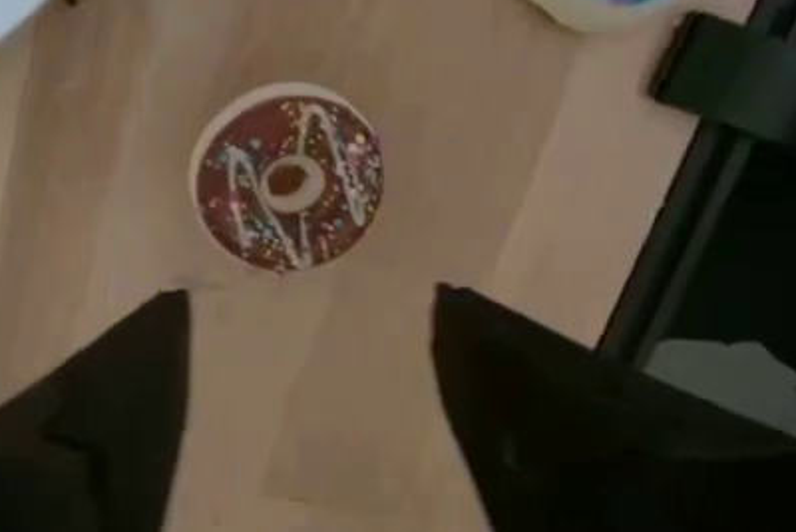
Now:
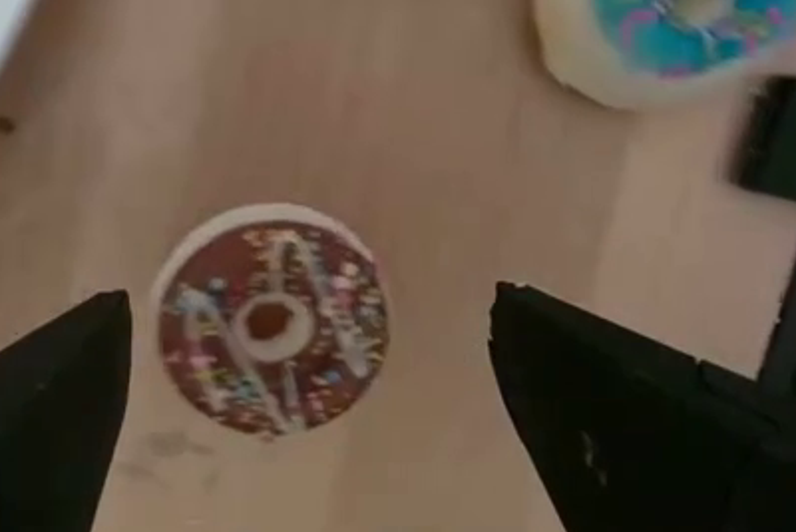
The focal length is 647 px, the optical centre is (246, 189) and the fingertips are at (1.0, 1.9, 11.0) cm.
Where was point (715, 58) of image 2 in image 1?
out of view
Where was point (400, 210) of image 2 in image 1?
[396, 97]
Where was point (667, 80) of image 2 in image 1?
[614, 7]
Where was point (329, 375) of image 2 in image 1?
[335, 222]
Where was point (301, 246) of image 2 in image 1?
[324, 117]
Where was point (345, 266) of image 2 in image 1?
[356, 135]
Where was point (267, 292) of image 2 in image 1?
[292, 154]
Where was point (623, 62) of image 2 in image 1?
out of view
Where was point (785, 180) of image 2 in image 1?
[685, 96]
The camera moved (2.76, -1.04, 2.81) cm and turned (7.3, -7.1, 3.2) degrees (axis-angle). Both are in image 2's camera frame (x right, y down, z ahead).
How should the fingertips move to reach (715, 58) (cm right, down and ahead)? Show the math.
In image 1: out of view, so can't triangulate
Depth ≈ 12.2 cm
Right of the camera ≈ 9.0 cm
Down from the camera ≈ -2.5 cm
From the fingertips = (right, down, depth) - fingertips = (9.0, -2.5, 12.2) - (1.0, 1.9, 11.0) = (8.0, -4.4, 1.2) cm
Is that point where the fingertips would close? no
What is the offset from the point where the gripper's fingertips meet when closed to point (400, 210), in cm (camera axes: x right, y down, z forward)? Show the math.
In image 1: (396, 97)
Lens distortion: small
With the camera's turn undone = (396, 97) rotated by (-7.3, 7.1, -3.2) degrees = (478, 168)
Parallax in x = 478 - 400 = 78 px
Pixels from centre = 478 - 246 = 232 px
Depth = (focal length · move right - pixels from centre · move ahead) / parallax = (647 · 2.76 - 232 · 2.81) / 78 = (1785.72 - 651.92) / 78 = 1133.8 / 78 = 14.5 cm
Right of the camera = (x - centre x) · depth / focal length = (400 - 246) · 14.5 / 647 = 3.5 cm
Down from the camera = (y - centre y) · depth / focal length = (210 - 189) · 14.5 / 647 = 0.5 cm
From the fingertips = (right, down, depth) - fingertips = (3.5, 0.5, 14.5) - (1.0, 1.9, 11.0) = (2.5, -1.4, 3.5) cm
Is that point where the fingertips would close? no
